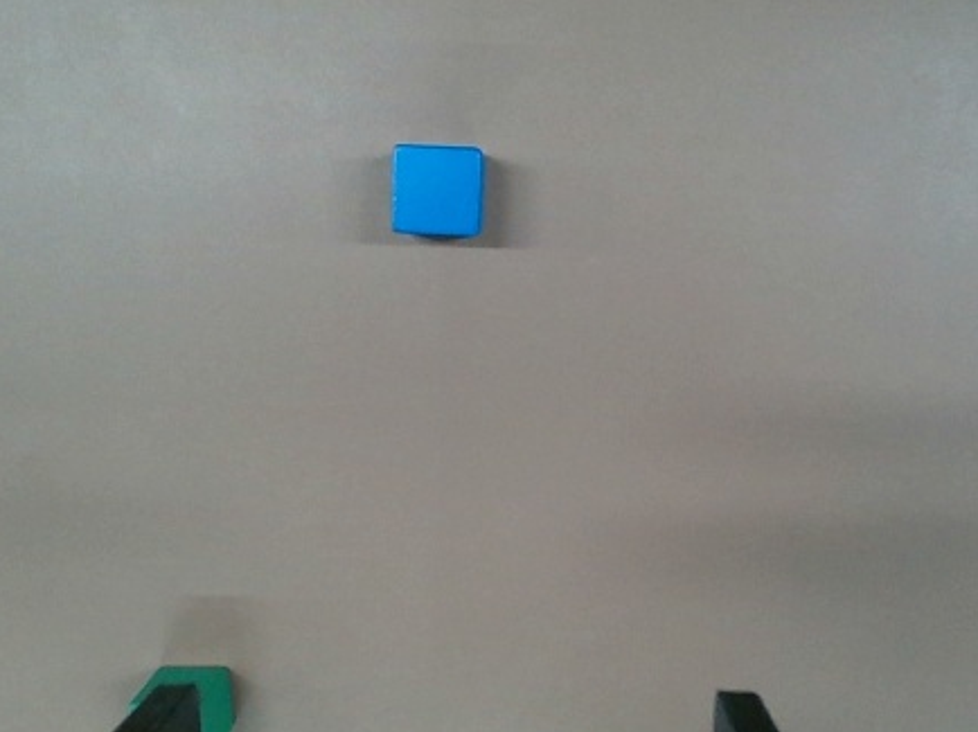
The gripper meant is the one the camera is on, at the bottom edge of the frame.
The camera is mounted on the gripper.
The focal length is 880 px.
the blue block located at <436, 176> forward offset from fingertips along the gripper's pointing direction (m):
0.340
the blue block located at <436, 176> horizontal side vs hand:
left
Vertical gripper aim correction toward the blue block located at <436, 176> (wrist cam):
up
